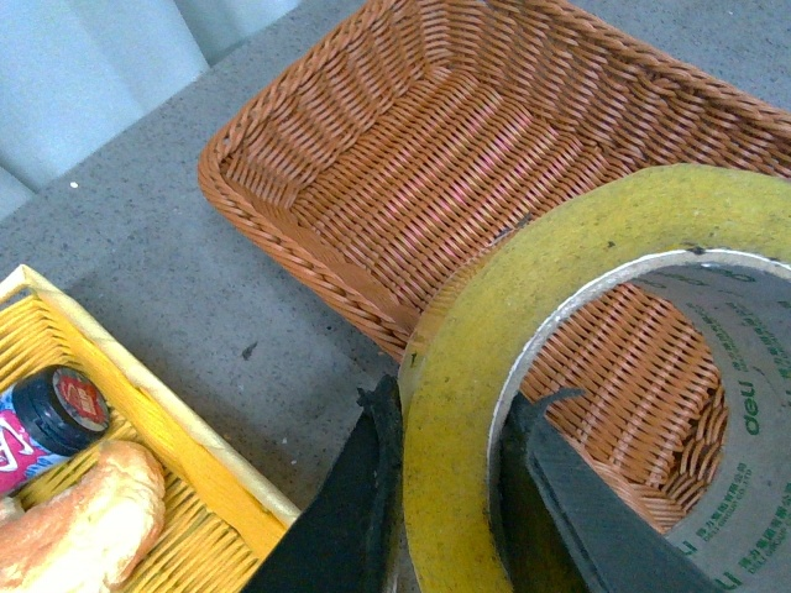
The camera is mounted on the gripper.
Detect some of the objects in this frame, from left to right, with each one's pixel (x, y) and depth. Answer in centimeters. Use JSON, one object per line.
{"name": "bread roll", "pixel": [90, 538], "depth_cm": 21.8}
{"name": "yellow basket", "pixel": [223, 518], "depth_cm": 25.7}
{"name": "brown wicker basket", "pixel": [417, 134], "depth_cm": 34.6}

